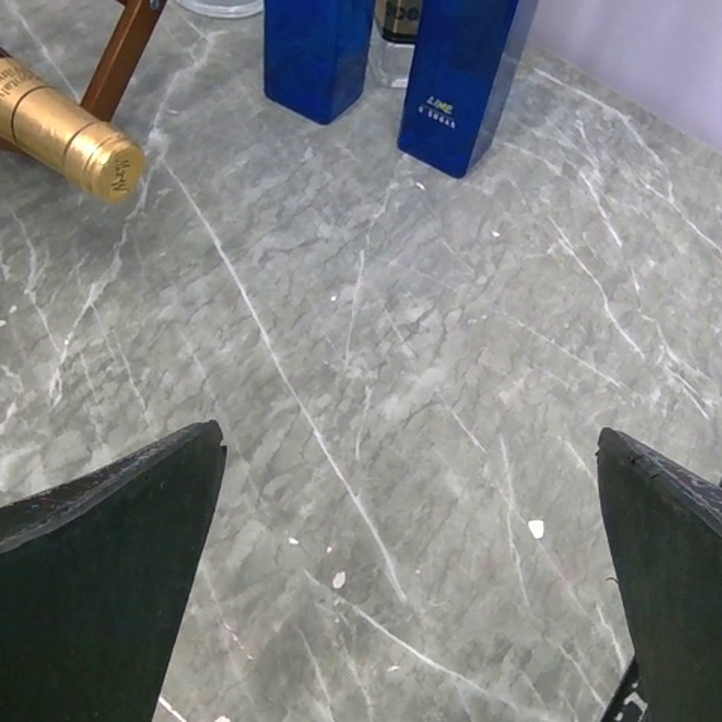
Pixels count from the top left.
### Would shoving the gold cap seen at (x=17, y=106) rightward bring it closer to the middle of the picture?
yes

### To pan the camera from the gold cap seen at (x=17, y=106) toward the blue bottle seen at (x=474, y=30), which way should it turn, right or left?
right

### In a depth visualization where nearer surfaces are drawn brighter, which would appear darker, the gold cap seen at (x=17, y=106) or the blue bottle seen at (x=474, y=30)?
the blue bottle

